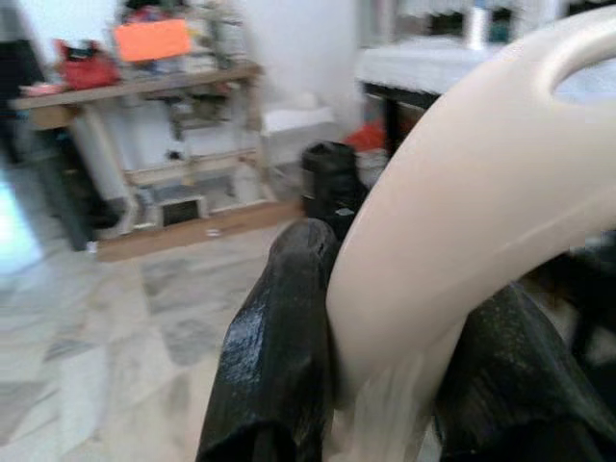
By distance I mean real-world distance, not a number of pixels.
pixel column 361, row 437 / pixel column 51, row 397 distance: 1318 millimetres.
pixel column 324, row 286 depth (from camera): 66 millimetres.
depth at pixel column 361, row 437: 71 millimetres.
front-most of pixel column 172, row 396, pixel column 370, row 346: Pixel column 370, row 346.
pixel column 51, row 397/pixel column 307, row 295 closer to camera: Pixel column 307, row 295.
